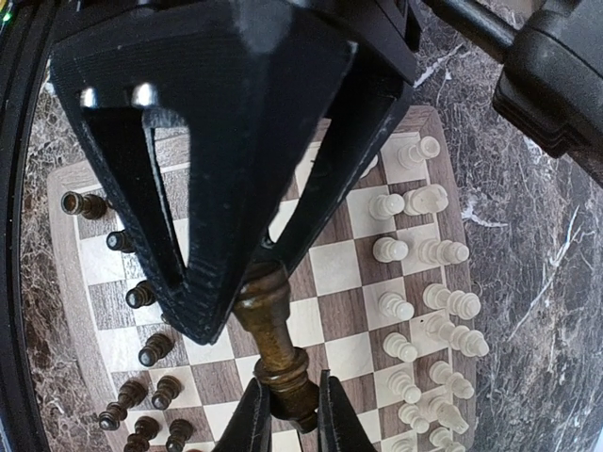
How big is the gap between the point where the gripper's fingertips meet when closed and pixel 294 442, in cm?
13.6

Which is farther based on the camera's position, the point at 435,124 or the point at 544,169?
the point at 544,169

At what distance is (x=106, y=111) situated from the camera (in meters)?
0.062

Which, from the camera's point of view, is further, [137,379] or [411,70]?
[137,379]

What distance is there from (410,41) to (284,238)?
77mm

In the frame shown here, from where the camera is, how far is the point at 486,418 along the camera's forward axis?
23.5 cm

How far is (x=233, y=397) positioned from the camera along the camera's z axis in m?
0.188

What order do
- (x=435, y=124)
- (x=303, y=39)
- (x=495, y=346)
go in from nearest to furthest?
1. (x=303, y=39)
2. (x=435, y=124)
3. (x=495, y=346)

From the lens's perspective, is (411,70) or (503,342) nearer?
(411,70)

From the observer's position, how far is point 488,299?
0.778 feet

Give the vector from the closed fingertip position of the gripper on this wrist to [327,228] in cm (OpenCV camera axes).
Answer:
(2.1, -5.1, 10.5)

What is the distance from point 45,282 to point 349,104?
252 millimetres

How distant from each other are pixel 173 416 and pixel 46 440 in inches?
6.31

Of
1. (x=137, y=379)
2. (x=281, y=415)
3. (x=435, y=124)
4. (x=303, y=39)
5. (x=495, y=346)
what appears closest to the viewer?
(x=303, y=39)

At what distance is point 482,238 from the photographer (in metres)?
0.238

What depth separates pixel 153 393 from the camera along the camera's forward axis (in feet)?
0.600

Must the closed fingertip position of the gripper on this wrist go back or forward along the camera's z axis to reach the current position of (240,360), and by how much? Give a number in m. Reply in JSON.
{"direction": "forward", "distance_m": 0.096}

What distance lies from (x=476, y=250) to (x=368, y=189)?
117 millimetres

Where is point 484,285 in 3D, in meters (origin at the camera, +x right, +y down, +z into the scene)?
(0.162, 0.050, 0.237)

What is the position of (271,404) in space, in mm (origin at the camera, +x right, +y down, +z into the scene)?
(-6, 50, 81)

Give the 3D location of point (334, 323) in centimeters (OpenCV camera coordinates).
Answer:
(2.7, 6.1, 19.7)

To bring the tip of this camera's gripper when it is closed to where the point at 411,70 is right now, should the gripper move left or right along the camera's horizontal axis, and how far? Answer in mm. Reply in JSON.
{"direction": "right", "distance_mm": 31}

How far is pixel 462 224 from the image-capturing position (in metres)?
0.210

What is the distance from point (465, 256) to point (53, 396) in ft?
1.077

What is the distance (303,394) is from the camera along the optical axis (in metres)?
0.082

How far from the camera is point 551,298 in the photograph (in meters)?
0.246

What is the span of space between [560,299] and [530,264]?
0.067 meters
